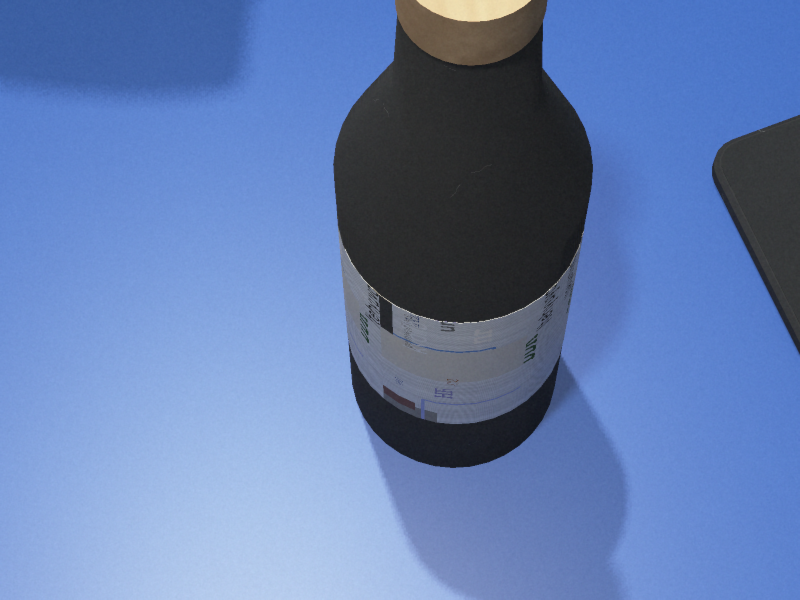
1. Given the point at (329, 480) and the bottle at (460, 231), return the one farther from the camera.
The more distant is the point at (329, 480).
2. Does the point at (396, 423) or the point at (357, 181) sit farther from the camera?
The point at (396, 423) is further.
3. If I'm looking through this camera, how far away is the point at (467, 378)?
It's roughly 520 millimeters from the lens.
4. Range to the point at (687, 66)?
About 639 millimeters.
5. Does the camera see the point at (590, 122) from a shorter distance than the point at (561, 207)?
No.
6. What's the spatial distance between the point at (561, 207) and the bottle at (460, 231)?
It comes to 25 millimeters.
